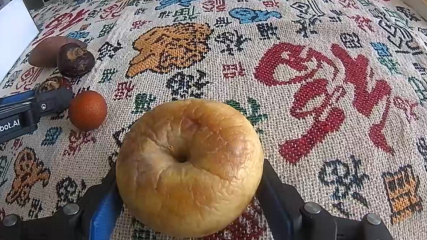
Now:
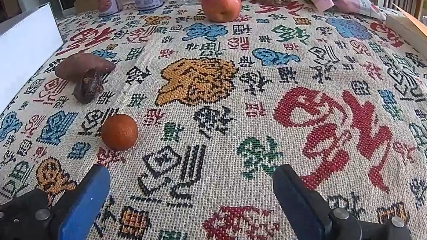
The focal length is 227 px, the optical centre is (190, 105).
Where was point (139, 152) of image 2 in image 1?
[109, 129]
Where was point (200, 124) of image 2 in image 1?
[173, 92]
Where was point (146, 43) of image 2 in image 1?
[119, 18]
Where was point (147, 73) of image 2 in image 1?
[119, 47]
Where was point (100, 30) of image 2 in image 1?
[74, 13]
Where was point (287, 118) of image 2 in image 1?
[269, 76]
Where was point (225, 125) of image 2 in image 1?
[201, 90]
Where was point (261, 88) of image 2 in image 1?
[239, 47]
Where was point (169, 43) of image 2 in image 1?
[141, 14]
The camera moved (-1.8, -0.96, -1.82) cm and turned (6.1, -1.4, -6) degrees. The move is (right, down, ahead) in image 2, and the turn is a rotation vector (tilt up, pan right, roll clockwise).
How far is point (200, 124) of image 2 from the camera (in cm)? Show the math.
Match in image 1: (173, 92)
Lens distortion: small
Corrected for the turn = (173, 92) rotated by (-6.1, 1.4, 6) degrees = (179, 115)
Parallax in x = 179 − 200 = -21 px
Pixels from centre = 179 − 190 = -11 px
Depth = (focal length × move right − pixels from centre × move ahead) ÷ parallax = (227 × (-1.8) − (-11) × (-1.82)) ÷ (-21) = (-408.6 − 20.02) ÷ (-21) = -428.62 ÷ (-21) = 20.4 cm
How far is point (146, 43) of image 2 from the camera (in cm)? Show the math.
Match in image 1: (119, 18)
Lens distortion: too large to triangulate
Estimated depth ≈ 34.0 cm
